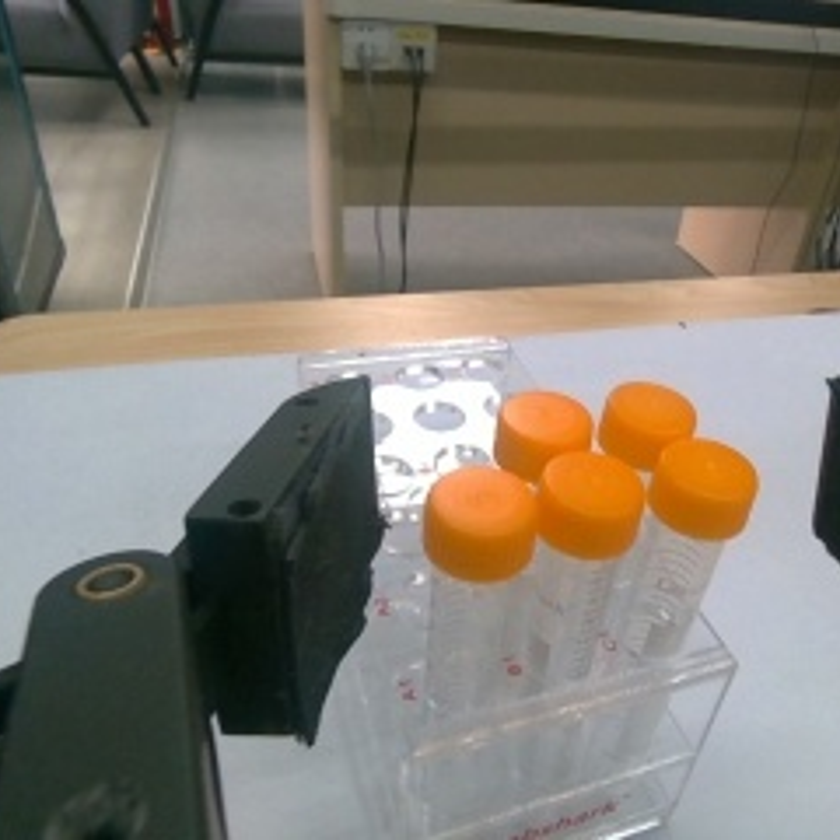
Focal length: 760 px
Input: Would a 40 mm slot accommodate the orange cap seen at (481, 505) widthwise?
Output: yep
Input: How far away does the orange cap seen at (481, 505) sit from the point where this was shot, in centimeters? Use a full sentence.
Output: The orange cap seen at (481, 505) has a depth from the camera of 13.8 cm.
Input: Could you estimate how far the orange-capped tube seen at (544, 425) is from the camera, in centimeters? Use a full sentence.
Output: The estimated depth of the orange-capped tube seen at (544, 425) from the camera is 16.0 cm.
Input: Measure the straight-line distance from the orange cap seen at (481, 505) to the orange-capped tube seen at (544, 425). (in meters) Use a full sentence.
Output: A straight line from the orange cap seen at (481, 505) to the orange-capped tube seen at (544, 425) would be 0.029 m long.
